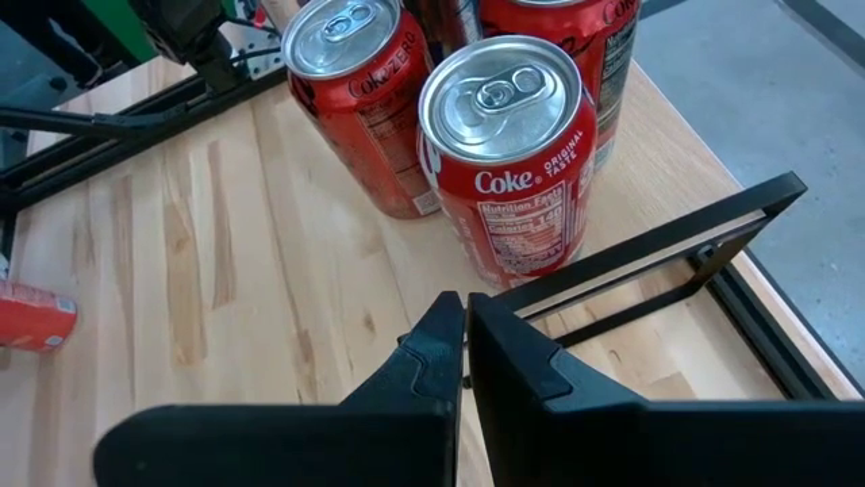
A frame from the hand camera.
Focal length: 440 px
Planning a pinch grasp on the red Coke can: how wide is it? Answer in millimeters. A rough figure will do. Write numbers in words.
fifty-eight millimetres
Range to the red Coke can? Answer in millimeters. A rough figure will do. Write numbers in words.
one hundred thirty-nine millimetres
